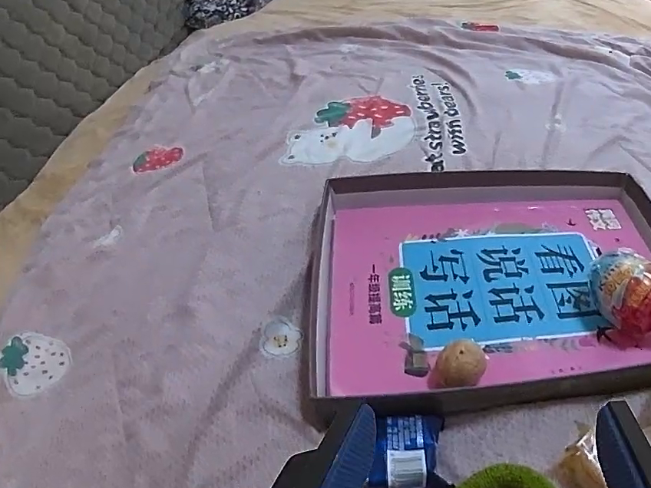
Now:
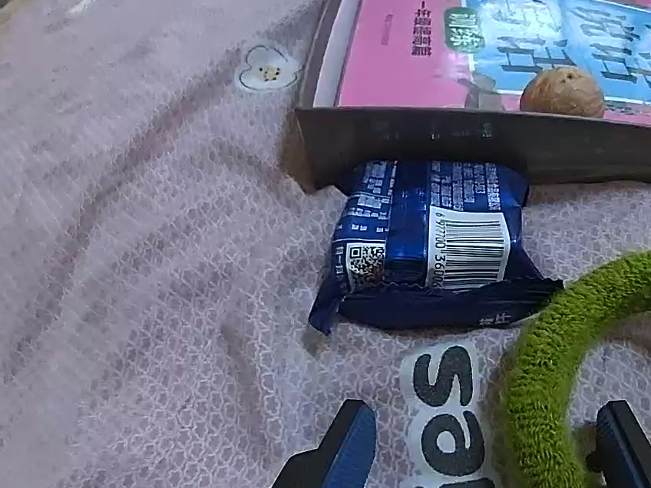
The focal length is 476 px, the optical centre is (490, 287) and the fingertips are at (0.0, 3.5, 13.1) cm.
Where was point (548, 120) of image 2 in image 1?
[445, 392]
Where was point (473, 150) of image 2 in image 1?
[408, 406]
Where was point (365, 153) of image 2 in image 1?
[350, 414]
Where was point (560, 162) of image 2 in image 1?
[459, 406]
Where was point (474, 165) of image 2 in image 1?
[409, 418]
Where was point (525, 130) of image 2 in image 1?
[435, 397]
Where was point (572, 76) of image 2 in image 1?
[462, 351]
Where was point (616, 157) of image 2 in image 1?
[492, 398]
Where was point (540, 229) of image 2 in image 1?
[450, 445]
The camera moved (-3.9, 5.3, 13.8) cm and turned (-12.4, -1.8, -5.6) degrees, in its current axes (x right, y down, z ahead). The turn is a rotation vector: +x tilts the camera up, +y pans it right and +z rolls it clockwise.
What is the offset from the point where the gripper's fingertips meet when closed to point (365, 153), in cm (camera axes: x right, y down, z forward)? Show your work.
Same point in image 1: (350, 414)
Lens distortion: too large to triangulate
Depth by eye ≈ 14.9 cm
Right of the camera ≈ -4.1 cm
Down from the camera ≈ -4.5 cm
Offset = (right, down, depth) − fingertips = (-4.1, -4.5, 14.9) − (0.0, 3.5, 13.1) = (-4.1, -8.0, 1.8) cm
Between the fingers? no
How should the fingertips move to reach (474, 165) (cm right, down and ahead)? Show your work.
Same point in image 1: (409, 418)
Lens distortion: too large to triangulate
Depth by eye ≈ 15.3 cm
Right of the camera = (x − centre x) × depth / focal length = (474 − 490) × 15.3 / 476 = -0.5 cm
Down from the camera = (y − centre y) × depth / focal length = (165 − 287) × 15.3 / 476 = -3.9 cm
Offset = (right, down, depth) − fingertips = (-0.5, -3.9, 15.3) − (0.0, 3.5, 13.1) = (-0.5, -7.4, 2.2) cm
Between the fingers? no
